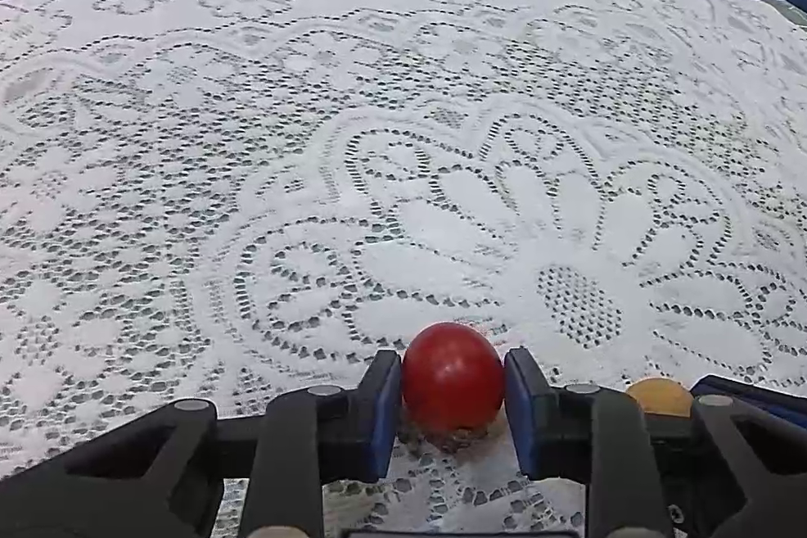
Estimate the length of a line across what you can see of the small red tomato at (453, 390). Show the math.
Real size: about 3.0 cm
Endpoints: (453, 322), (453, 439)
Size in the image = 439 - 322 = 117 px
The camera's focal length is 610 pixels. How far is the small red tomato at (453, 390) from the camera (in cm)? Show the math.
Distance = focal length * real size / size in the image = 610 * 3.0 / 117 = 15.6 cm
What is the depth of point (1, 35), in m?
0.269
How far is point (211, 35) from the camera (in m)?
0.299
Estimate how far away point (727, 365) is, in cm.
19.9
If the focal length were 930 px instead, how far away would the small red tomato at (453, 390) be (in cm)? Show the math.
Distance = focal length * real size / size in the image = 930 * 3.0 / 117 = 23.8 cm
